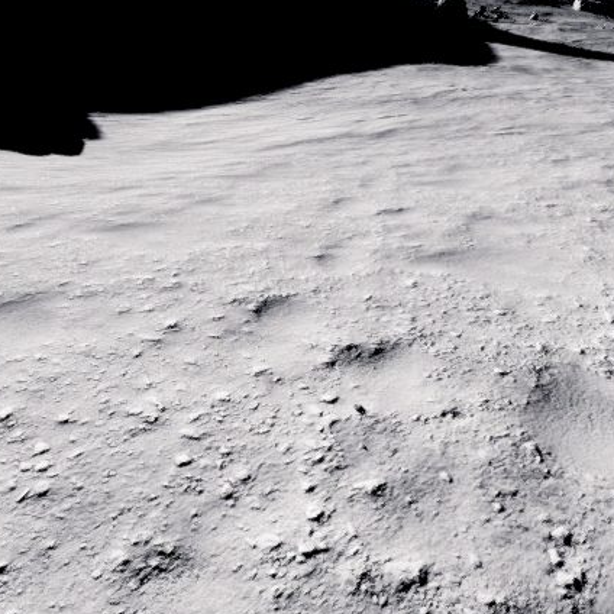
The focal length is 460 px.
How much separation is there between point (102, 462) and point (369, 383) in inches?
64.5

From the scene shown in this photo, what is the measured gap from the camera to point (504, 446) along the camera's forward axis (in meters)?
2.55

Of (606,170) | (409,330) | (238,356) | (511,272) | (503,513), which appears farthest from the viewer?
(606,170)

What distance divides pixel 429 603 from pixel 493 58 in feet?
168

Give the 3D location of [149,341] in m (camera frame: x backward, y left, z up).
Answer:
(-3.40, 1.18, -0.25)

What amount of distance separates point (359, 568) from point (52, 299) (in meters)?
3.37

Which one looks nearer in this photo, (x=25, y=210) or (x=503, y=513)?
(x=503, y=513)

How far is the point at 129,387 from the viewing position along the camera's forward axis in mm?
2888

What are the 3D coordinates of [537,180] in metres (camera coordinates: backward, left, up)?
(-8.79, -4.29, 2.39)

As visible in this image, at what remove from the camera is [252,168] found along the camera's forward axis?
10862 millimetres

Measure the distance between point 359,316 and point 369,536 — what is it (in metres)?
2.10

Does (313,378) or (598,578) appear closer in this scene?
(598,578)

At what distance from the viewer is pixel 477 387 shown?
9.97ft

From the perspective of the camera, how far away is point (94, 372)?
300 centimetres

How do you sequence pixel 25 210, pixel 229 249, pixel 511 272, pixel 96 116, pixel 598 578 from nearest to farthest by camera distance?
pixel 598 578, pixel 511 272, pixel 229 249, pixel 25 210, pixel 96 116

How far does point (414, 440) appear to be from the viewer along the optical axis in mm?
2575

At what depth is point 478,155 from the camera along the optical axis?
37.2 ft

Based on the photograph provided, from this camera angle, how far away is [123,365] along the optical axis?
10.2ft

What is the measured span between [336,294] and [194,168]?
8.07 m

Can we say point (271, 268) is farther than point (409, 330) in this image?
Yes

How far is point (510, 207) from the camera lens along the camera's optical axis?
7039mm

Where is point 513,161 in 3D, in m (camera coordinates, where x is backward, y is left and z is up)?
(-10.54, -4.61, 3.31)

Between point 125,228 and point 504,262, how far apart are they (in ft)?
15.3
